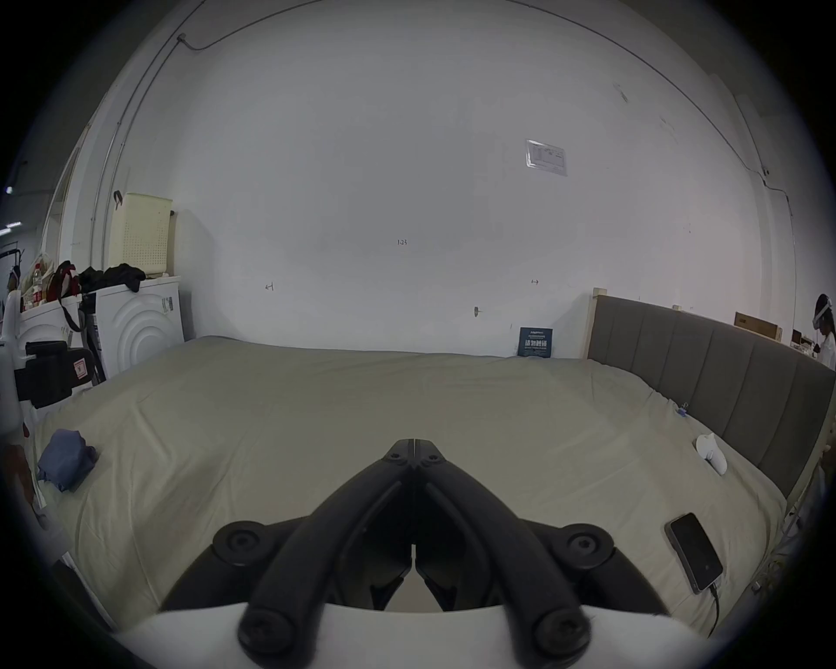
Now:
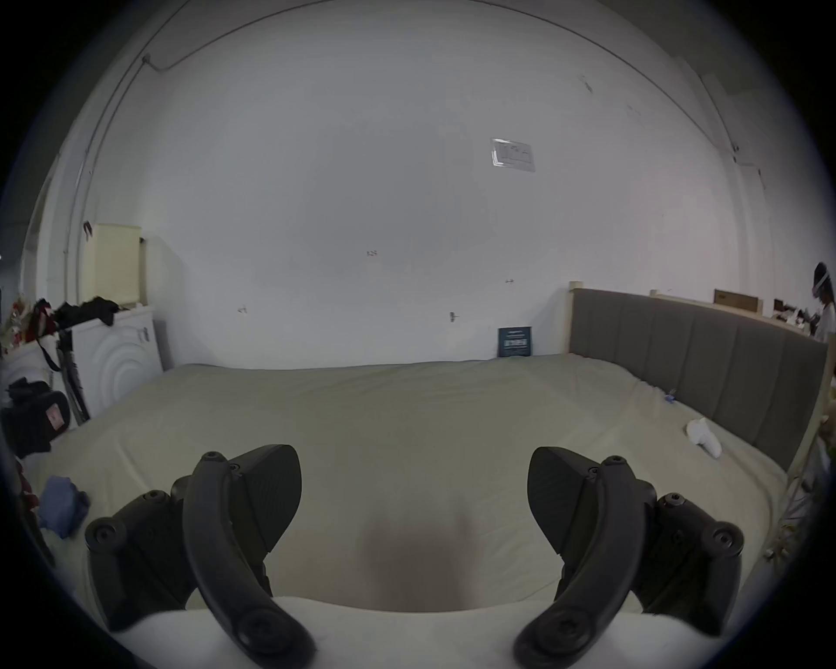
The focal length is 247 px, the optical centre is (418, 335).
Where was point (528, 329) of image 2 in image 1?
[549, 331]
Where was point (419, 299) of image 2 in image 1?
[445, 291]
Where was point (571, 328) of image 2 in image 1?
[592, 334]
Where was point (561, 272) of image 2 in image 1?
[587, 278]
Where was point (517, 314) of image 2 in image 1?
[540, 315]
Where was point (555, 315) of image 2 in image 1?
[577, 321]
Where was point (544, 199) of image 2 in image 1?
[575, 204]
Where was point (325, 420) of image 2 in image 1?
[343, 398]
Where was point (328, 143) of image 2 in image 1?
[364, 132]
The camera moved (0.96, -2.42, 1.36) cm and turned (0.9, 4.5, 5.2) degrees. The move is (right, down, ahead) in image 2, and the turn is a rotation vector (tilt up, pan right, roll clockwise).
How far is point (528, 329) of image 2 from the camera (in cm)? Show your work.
Match in image 1: (549, 331)
Lens distortion: too large to triangulate
Depth by eye ≈ 113.4 cm
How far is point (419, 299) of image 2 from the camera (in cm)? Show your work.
Match in image 1: (445, 291)
Lens distortion: small
Corrected for the turn = (445, 291) rotated by (-0.9, -4.5, -5.2) degrees = (422, 294)
Parallax in y = 294 - 299 = -5 px, too small to triangulate
Depth by eye ≈ 105.5 cm
